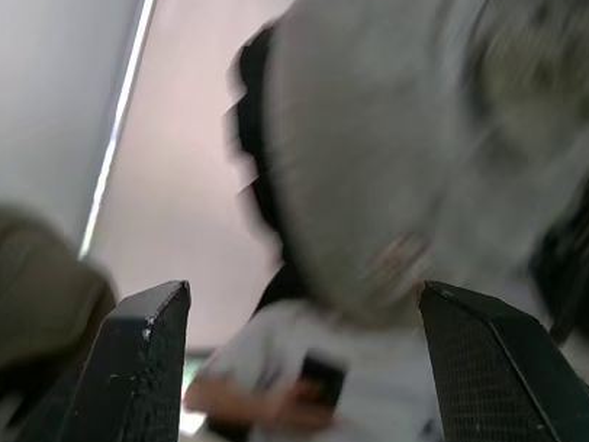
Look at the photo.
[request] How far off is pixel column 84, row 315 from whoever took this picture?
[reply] 209 mm
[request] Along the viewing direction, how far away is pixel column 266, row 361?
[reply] 1105 mm
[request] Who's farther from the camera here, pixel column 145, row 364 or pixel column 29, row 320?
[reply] Pixel column 29, row 320
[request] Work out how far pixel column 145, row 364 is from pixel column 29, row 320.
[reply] 143 mm
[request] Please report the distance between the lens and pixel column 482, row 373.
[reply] 77 mm
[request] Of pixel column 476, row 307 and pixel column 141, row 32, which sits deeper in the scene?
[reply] Pixel column 141, row 32
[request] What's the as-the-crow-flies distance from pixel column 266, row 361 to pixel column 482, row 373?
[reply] 1062 mm
